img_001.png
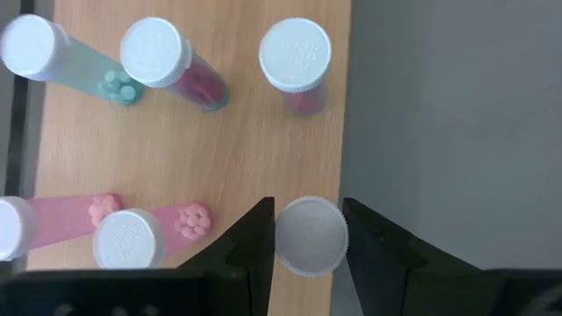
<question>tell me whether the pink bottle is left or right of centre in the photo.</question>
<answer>left</answer>
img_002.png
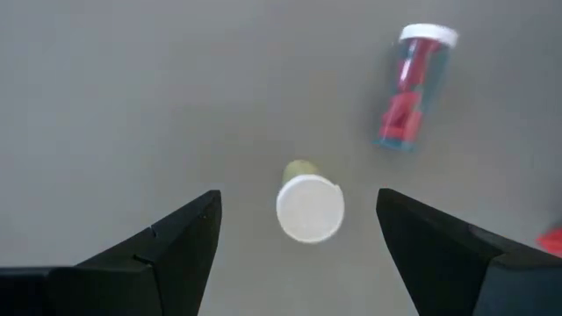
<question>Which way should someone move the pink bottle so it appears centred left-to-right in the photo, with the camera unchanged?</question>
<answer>left</answer>
